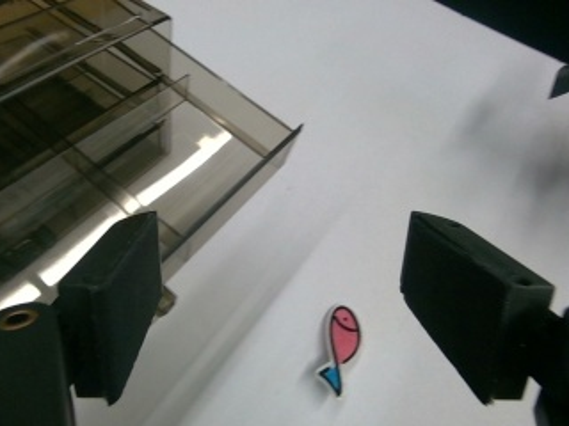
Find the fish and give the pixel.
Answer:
(338, 348)

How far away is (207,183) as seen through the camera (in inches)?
10.63

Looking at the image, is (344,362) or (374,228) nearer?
(344,362)

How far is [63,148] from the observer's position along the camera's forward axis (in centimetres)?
18.0

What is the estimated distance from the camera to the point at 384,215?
29.4 centimetres

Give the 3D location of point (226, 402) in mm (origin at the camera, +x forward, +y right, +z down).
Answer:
(198, -30, 98)

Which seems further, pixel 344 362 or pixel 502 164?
pixel 502 164

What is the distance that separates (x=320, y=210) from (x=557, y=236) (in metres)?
0.20

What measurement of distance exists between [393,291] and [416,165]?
4.83 inches

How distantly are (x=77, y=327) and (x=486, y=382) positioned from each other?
77mm

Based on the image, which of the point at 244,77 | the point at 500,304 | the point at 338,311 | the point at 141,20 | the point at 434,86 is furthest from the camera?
the point at 434,86

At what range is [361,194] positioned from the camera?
300mm

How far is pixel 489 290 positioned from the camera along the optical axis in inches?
2.94

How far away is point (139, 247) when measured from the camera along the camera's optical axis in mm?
83

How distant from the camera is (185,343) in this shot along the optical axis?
0.21 metres

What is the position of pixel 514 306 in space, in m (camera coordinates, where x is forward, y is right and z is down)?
(0.071, 0.040, 0.016)

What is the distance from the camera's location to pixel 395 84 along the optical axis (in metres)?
0.39

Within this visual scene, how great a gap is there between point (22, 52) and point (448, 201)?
333mm
